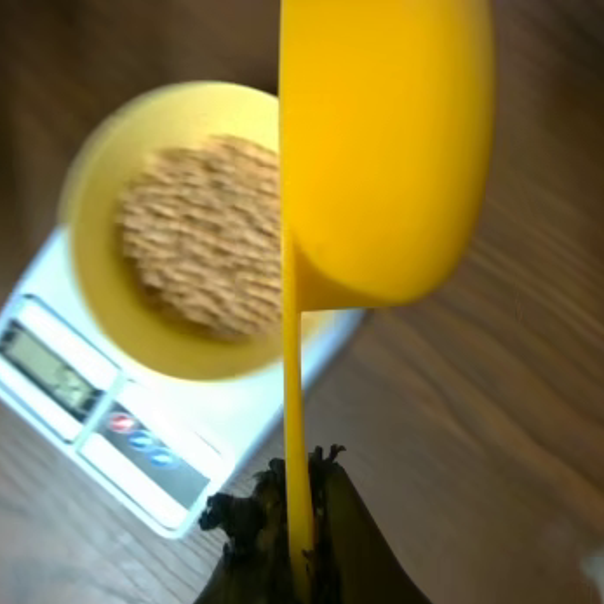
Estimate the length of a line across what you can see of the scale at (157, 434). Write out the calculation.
Physical span ≈ 15.4 cm
Edge pixels: (5, 305), (242, 462)
Span in pixels = √((242 − 5)² + (462 − 305)²) = 284 px
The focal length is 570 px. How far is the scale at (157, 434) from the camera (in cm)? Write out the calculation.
Depth = focal length × physical span ÷ span in pixels = 570 × 15.4 ÷ 284 = 30.9 cm
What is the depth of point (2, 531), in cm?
33.1
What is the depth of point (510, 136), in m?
0.284
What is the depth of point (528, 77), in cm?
28.2
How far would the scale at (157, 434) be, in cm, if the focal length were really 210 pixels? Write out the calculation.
Depth = focal length × physical span ÷ span in pixels = 210 × 15.4 ÷ 284 = 11.4 cm
